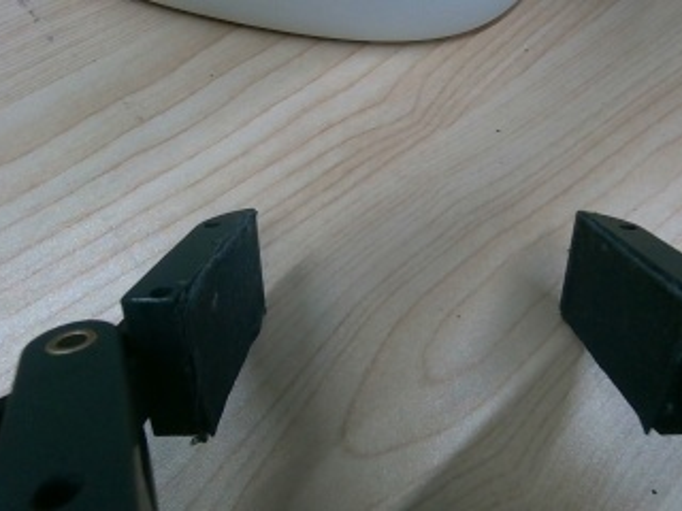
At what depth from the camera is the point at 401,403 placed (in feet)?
0.317

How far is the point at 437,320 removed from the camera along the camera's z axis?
0.341 ft

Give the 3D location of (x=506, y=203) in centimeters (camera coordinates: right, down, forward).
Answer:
(4.3, -1.3, 11.6)

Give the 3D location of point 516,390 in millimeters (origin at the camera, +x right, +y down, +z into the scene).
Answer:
(38, 29, 96)

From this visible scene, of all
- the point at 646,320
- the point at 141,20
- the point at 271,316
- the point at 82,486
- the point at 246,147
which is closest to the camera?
the point at 82,486

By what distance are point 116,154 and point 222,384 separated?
81 millimetres

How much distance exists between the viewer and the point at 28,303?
0.371ft

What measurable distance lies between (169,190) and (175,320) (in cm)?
6.6

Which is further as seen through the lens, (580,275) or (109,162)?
(109,162)

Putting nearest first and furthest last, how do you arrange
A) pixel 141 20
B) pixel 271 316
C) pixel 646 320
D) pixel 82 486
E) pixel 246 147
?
pixel 82 486, pixel 646 320, pixel 271 316, pixel 246 147, pixel 141 20

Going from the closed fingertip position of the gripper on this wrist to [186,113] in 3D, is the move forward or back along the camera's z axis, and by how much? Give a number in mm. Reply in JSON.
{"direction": "forward", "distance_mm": 25}

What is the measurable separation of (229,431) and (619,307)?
7.9 centimetres

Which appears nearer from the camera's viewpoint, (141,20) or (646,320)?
(646,320)

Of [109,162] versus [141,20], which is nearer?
[109,162]

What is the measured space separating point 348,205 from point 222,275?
4.8cm

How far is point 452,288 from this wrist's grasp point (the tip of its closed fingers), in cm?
0.9

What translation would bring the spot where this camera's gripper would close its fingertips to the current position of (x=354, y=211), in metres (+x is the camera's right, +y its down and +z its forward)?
(-0.017, -0.013, 0.008)

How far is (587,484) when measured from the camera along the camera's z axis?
87 mm

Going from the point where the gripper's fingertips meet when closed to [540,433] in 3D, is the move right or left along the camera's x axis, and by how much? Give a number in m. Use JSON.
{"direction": "right", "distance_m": 0.021}

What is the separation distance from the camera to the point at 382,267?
0.364 feet

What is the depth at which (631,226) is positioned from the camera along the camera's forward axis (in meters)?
0.082

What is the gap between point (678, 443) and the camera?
0.289 feet

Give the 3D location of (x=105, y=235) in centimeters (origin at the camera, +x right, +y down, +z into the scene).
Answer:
(-5.8, -0.5, 11.9)

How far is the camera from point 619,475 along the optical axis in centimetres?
8.7

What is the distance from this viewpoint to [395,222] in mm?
116

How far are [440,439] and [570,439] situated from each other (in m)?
0.027

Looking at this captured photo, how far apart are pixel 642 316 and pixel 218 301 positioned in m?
0.069
